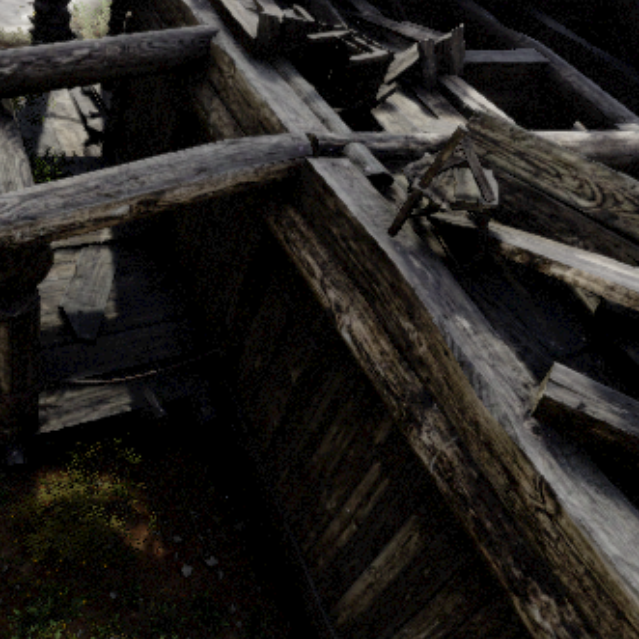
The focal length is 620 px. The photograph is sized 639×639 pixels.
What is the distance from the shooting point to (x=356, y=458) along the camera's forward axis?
4762 millimetres

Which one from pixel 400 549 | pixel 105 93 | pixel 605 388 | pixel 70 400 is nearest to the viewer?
pixel 605 388

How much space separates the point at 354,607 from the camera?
497cm

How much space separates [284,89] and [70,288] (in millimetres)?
3562

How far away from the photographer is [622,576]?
2.90 metres

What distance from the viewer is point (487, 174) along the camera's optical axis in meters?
4.45

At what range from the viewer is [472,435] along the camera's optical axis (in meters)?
3.65

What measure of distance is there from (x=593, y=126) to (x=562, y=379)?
566cm

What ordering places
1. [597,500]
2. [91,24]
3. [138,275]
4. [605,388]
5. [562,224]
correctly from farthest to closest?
[91,24], [138,275], [562,224], [605,388], [597,500]

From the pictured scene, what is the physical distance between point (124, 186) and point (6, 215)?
79 cm

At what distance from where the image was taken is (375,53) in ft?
18.7

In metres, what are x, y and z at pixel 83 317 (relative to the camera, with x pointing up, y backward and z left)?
(0.03, -6.97, 2.66)

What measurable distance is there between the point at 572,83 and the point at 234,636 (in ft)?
24.9

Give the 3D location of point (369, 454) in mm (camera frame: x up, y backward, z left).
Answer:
(-993, -4608, -372)

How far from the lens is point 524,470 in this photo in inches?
131

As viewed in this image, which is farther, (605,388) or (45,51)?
(45,51)

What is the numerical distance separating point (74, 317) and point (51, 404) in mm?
1114

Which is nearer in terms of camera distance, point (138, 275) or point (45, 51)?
point (45, 51)

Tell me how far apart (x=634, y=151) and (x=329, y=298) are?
4.66m

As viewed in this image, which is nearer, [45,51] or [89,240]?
[45,51]

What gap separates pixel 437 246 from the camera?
4.57m

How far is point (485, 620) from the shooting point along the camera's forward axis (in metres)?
3.77

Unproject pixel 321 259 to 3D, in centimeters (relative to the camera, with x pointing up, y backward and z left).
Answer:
(46, -466, -1)
